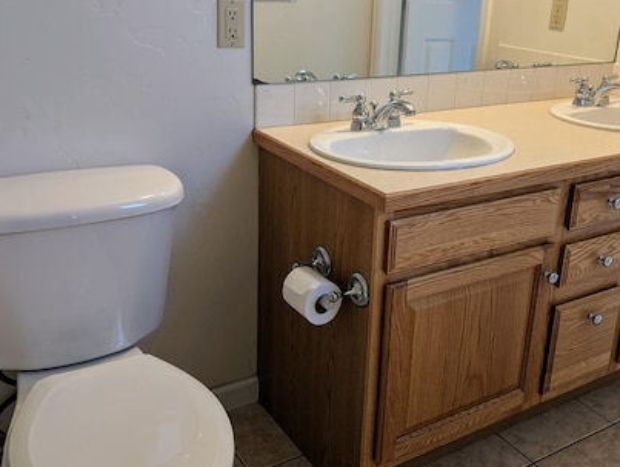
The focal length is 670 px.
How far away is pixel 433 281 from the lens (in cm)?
141

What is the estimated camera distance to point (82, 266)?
4.45ft

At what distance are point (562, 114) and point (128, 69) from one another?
1238 mm

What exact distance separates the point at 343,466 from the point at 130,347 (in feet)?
1.83

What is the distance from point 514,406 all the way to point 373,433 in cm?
43

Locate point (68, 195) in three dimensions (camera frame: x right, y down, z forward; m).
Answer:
(-0.47, -0.07, 1.33)

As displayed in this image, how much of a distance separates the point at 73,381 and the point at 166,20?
0.77 metres

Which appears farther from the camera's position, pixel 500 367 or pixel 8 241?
pixel 500 367

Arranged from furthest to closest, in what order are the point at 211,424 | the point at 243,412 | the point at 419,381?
the point at 243,412
the point at 419,381
the point at 211,424

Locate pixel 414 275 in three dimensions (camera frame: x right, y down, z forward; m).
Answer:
(0.22, 0.09, 1.39)

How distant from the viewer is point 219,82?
1.58 m

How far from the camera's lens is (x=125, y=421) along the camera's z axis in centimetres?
118

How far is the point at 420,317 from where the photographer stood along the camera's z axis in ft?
4.69

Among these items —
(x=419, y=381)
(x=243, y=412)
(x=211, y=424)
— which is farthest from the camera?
(x=243, y=412)

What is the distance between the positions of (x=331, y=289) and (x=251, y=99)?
1.75 feet

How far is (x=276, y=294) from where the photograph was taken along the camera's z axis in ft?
5.75

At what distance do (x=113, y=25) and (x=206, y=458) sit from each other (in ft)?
2.93

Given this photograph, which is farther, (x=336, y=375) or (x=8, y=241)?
(x=336, y=375)

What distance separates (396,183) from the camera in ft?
4.30

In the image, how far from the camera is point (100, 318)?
1.42m

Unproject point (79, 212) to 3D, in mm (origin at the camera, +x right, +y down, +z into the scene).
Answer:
(-435, -40, 1304)

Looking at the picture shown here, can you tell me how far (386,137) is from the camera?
5.53 feet

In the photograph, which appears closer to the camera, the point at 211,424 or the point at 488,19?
the point at 211,424
